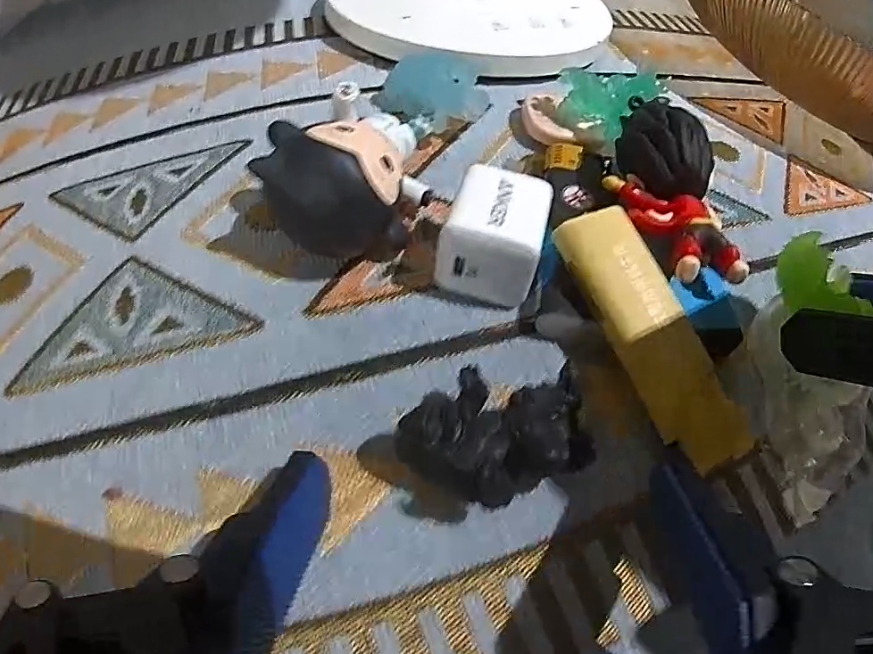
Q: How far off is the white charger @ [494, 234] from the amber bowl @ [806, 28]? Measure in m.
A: About 0.205m apart.
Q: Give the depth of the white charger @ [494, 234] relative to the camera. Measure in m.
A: Looks like 0.140m.
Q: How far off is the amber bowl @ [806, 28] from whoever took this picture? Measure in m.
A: Roughly 0.206m.
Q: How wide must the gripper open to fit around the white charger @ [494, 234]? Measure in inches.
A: I'd say 1.0in.
